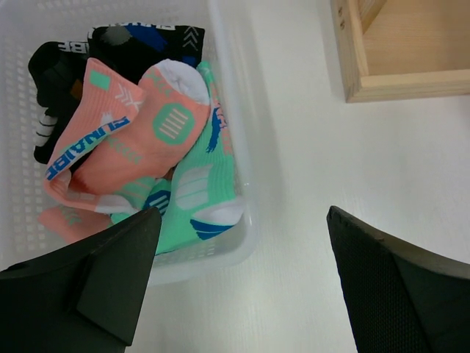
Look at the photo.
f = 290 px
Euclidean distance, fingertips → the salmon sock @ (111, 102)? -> 0.211 metres
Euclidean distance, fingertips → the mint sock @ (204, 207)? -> 0.128 metres
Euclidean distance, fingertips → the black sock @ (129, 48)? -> 0.271 metres
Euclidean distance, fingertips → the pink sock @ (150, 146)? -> 0.216 metres
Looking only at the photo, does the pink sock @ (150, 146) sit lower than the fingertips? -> no
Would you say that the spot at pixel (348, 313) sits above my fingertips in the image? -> no
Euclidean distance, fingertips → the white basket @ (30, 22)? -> 0.384 metres
